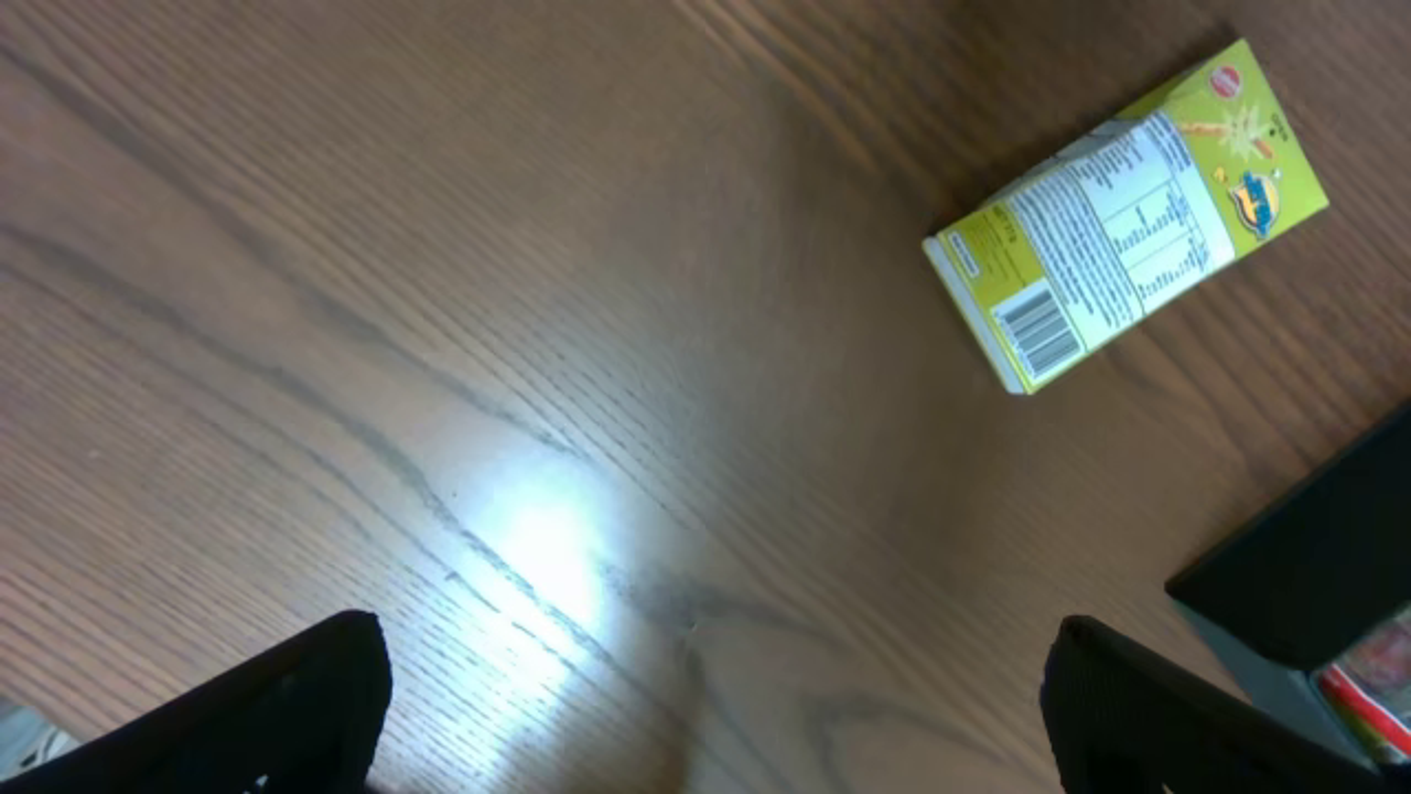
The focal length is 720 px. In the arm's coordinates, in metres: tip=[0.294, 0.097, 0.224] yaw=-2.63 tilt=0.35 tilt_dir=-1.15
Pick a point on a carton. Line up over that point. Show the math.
Carton: pixel (1129, 210)
Where the gripper would land: (691, 414)
Gap right in the image ≈ 0.177 m
Gap up in the image ≈ 0.089 m
Image right, in the arm's axes = (cos(yaw), sin(yaw)) = (cos(-2.63), sin(-2.63)) = (-0.872, -0.490)
Image up, in the arm's axes = (-sin(yaw), cos(yaw)) = (0.490, -0.872)
Move = gap right * image right + gap up * image up = 0.177 * (-0.872, -0.490) + 0.089 * (0.490, -0.872) = (-0.111, -0.164) m
New position = tip + move = (0.294, 0.097) + (-0.111, -0.164) = (0.183, -0.067) m
Distance to move = sqrt((-0.111)^2 + (-0.164)^2) = 0.198 m
Lined up before the move (within 0.02 m)? 0.198 >= 0.02, so no
